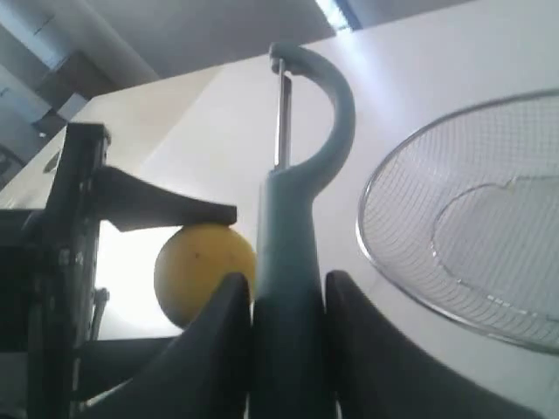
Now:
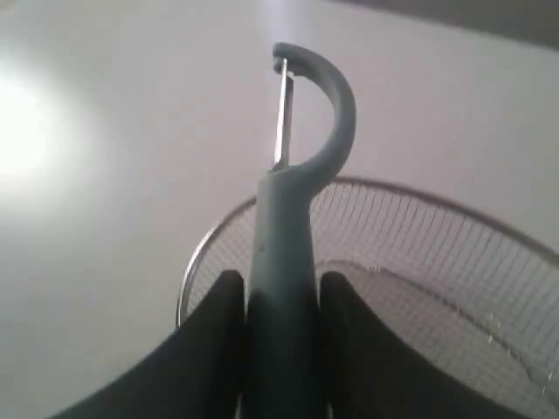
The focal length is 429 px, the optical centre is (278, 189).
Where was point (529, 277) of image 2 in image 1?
out of view
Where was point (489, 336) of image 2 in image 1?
out of view
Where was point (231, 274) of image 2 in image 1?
on the gripper
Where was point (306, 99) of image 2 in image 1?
[414, 96]
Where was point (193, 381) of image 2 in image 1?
on the gripper
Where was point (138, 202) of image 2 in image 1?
hidden
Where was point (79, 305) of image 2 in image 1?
hidden
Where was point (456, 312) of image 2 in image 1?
out of view
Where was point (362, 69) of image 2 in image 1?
[455, 63]
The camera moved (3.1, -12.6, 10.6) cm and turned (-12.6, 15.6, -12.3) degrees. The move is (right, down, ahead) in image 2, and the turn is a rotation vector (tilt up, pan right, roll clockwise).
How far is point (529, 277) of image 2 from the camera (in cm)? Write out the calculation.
Match in image 1: out of view, so can't triangulate
Depth ≈ 26.9 cm
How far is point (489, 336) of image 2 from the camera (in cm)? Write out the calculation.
Match in image 1: out of view, so can't triangulate
Depth ≈ 28.4 cm
